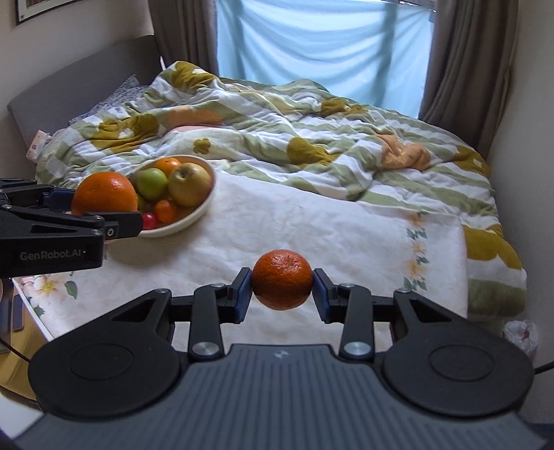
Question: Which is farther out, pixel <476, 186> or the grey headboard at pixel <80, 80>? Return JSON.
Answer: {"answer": "grey headboard at pixel <80, 80>"}

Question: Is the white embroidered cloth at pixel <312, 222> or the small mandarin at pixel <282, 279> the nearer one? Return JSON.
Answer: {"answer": "small mandarin"}

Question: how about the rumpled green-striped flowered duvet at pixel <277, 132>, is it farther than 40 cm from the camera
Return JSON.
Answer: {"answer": true}

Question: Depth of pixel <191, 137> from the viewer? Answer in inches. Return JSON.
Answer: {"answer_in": 33.1}

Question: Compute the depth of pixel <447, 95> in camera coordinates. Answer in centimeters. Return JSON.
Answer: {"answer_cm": 100.0}

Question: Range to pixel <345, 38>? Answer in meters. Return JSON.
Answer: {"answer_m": 1.167}

